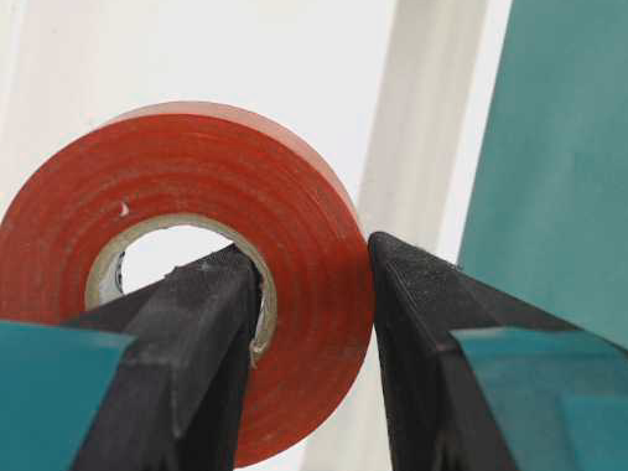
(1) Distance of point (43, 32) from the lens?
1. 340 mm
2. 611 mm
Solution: 1. 340 mm
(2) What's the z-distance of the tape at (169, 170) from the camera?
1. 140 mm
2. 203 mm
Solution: 1. 140 mm
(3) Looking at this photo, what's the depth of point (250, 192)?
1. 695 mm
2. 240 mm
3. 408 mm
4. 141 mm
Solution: 4. 141 mm
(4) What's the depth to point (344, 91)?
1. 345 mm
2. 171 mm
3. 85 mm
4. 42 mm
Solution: 1. 345 mm
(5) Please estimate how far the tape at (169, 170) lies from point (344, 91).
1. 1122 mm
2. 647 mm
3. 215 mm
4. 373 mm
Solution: 3. 215 mm
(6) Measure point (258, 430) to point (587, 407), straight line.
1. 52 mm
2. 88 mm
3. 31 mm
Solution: 2. 88 mm
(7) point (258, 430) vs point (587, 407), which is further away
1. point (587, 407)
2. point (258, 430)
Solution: 2. point (258, 430)
